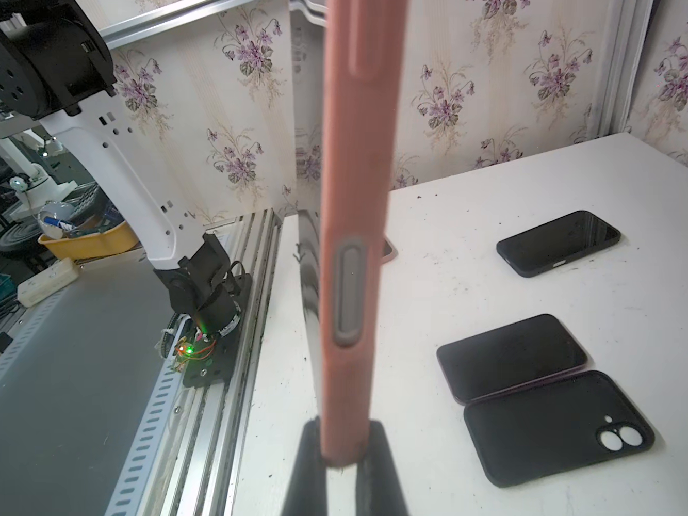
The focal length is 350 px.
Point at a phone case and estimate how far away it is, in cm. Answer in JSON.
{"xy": [550, 429], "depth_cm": 33.3}
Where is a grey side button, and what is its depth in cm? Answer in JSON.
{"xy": [350, 259], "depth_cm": 5.6}
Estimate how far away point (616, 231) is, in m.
0.486
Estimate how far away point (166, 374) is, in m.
0.512
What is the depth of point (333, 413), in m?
0.070
